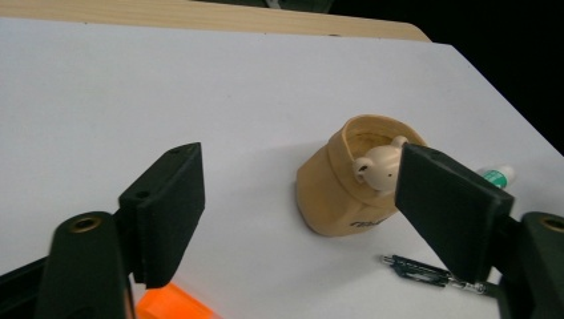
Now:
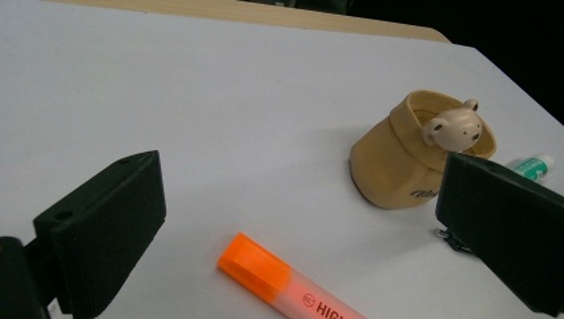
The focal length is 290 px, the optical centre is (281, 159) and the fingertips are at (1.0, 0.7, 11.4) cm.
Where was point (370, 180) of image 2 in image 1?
[312, 208]
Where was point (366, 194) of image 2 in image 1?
[309, 222]
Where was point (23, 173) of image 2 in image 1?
out of view
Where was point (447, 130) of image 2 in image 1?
[373, 171]
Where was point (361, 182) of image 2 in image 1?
[304, 209]
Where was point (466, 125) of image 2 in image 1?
[392, 165]
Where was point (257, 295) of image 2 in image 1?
out of view
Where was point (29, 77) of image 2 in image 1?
out of view
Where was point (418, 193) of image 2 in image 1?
[358, 224]
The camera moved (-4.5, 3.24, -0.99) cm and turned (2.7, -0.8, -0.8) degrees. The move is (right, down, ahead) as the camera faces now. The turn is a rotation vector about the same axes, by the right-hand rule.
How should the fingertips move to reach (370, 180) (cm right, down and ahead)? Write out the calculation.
Same point in image 1: (312, 208)
Lens distortion: small
Corrected for the turn = (312, 208) rotated by (-2.7, 0.8, 0.8) degrees = (316, 223)
Shift in x = 316 - 370 = -54 px
Pixels from centre = 316 - 281 = 35 px
Depth = (focal length * move right - pixels from centre * move ahead) / shift = (290 * (-4.5) - 35 * (-0.99)) / (-54) = (-1305 - (-34.65)) / (-54) = -1270.35 / (-54) = 23.5 cm
Right of the camera = (x - centre x) * depth / focal length = (370 - 281) * 23.5 / 290 = 7.2 cm
Down from the camera = (y - centre y) * depth / focal length = (180 - 159) * 23.5 / 290 = 1.7 cm
Offset = (right, down, depth) - fingertips = (7.2, 1.7, 23.5) - (1.0, 0.7, 11.4) = (6.2, 1.0, 12.1) cm
Is that point where the fingertips would close? no
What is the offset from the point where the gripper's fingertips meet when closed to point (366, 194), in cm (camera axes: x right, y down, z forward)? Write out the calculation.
Same point in image 1: (309, 222)
Lens distortion: small
Corrected for the turn = (309, 222) rotated by (-2.7, 0.8, 0.8) degrees = (312, 237)
Shift in x = 312 - 366 = -54 px
Pixels from centre = 312 - 281 = 31 px
Depth = (focal length * move right - pixels from centre * move ahead) / shift = (290 * (-4.5) - 31 * (-0.99)) / (-54) = (-1305 - (-30.69)) / (-54) = -1274.31 / (-54) = 23.6 cm
Right of the camera = (x - centre x) * depth / focal length = (366 - 281) * 23.6 / 290 = 6.9 cm
Down from the camera = (y - centre y) * depth / focal length = (194 - 159) * 23.6 / 290 = 2.8 cm
Offset = (right, down, depth) - fingertips = (6.9, 2.8, 23.6) - (1.0, 0.7, 11.4) = (5.9, 2.1, 12.2) cm
Is that point where the fingertips would close? no
